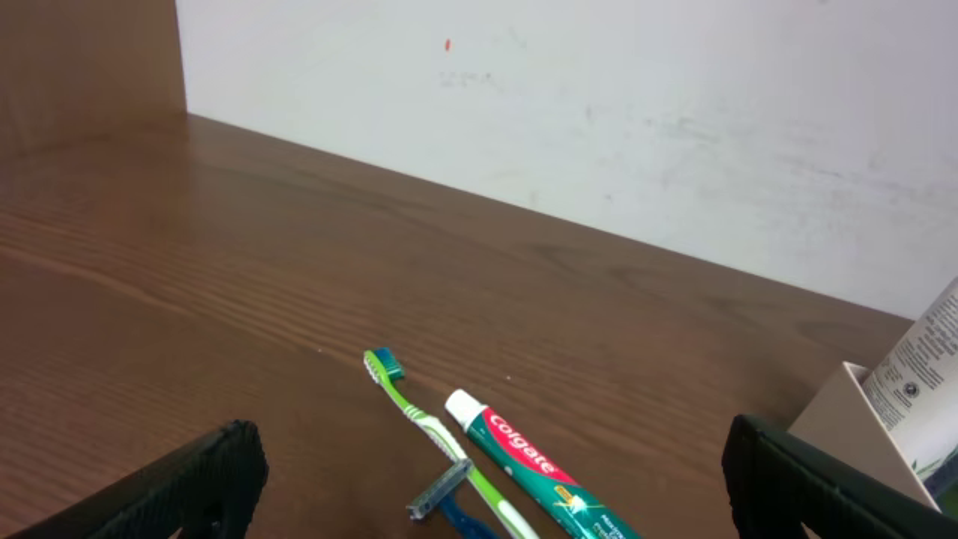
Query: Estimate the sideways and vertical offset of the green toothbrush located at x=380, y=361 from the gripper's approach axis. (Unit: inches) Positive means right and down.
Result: (-2.7, 5.1)
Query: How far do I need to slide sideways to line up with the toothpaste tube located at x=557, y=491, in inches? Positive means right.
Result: 1.6
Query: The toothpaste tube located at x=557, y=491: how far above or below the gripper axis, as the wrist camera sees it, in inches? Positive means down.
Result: 6.0
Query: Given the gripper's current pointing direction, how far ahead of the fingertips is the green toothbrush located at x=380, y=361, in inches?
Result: 7.8
